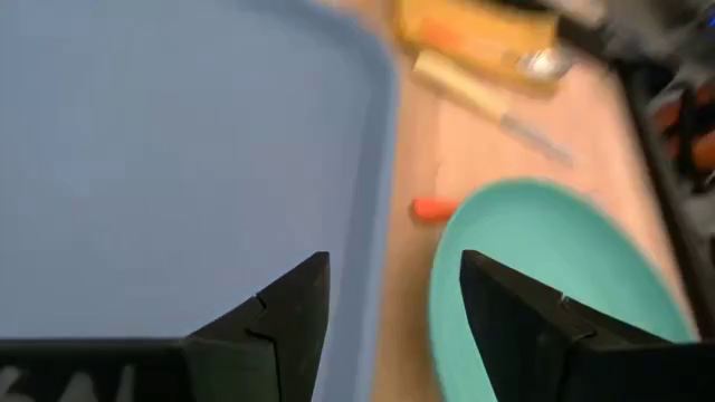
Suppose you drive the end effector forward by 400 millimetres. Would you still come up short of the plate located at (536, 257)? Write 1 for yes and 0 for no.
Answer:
0
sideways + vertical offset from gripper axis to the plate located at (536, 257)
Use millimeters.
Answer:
136 millimetres right; 90 millimetres down
